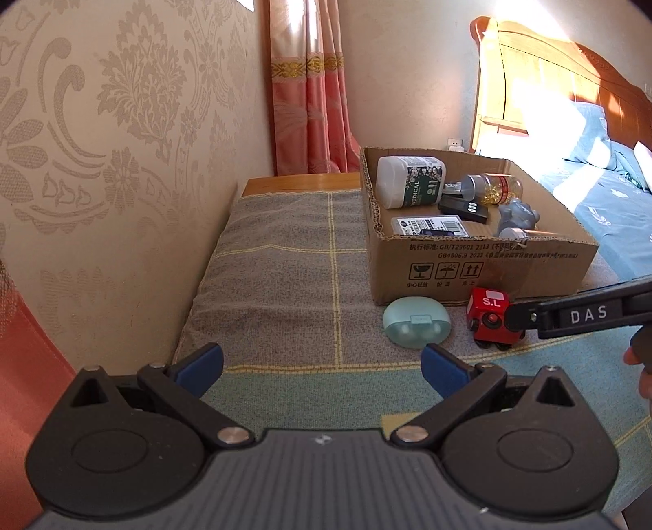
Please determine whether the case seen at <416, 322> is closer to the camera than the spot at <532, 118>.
yes
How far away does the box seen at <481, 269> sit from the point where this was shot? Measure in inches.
around 9.6 inches
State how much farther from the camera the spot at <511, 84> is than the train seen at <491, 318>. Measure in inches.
around 30.8 inches
